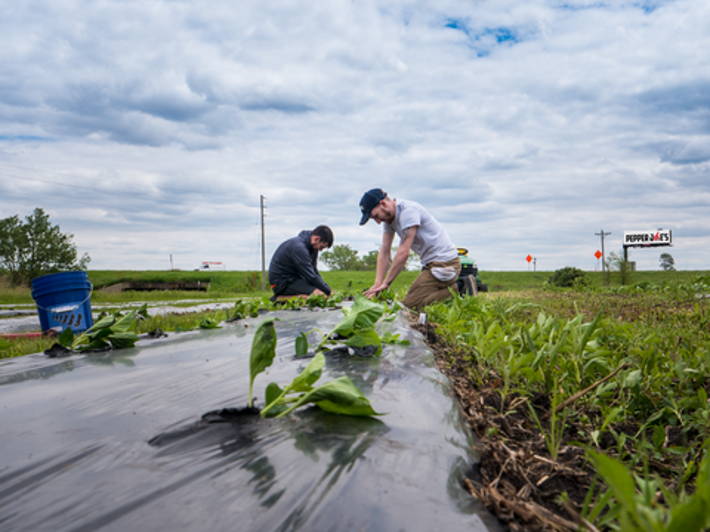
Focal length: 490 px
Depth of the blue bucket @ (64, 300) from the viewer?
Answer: Maybe 2.9 m.
